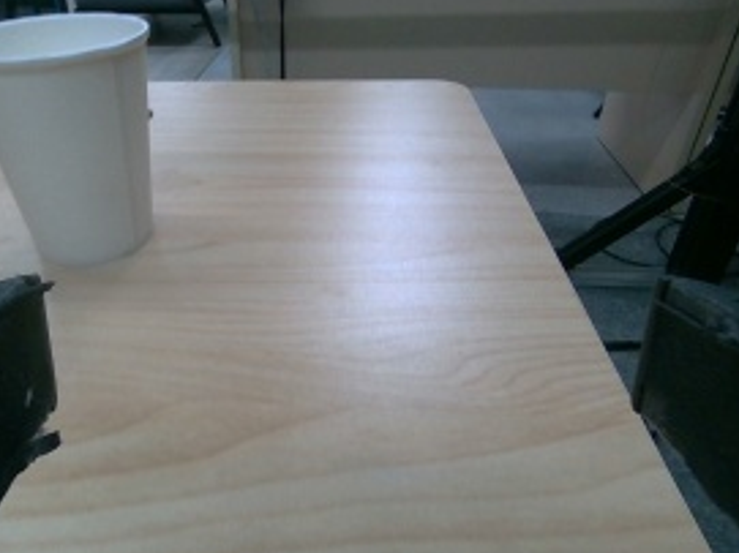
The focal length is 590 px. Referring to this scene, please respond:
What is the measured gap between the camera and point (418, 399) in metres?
0.193

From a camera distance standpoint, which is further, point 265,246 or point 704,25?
point 704,25

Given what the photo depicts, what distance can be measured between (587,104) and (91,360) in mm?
2563

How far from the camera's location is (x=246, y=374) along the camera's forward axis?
0.197 metres

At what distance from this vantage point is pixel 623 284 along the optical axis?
4.686ft

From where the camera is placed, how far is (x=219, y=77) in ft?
8.700

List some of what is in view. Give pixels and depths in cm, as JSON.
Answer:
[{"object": "single cup", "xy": [64, 132], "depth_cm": 20.7}]

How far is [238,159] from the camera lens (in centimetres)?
33.9

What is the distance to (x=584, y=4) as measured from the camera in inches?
56.73

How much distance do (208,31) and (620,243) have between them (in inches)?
97.59

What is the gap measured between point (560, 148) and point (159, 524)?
2124mm

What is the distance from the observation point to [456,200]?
0.308 meters

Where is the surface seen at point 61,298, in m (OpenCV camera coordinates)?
(-0.123, 0.009, 0.224)

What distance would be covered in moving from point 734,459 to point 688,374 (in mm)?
11

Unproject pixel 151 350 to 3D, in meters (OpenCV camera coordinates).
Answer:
(-0.077, 0.026, 0.203)

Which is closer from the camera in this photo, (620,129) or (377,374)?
(377,374)

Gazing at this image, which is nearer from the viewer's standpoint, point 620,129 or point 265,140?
point 265,140

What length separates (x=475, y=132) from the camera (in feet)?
1.267
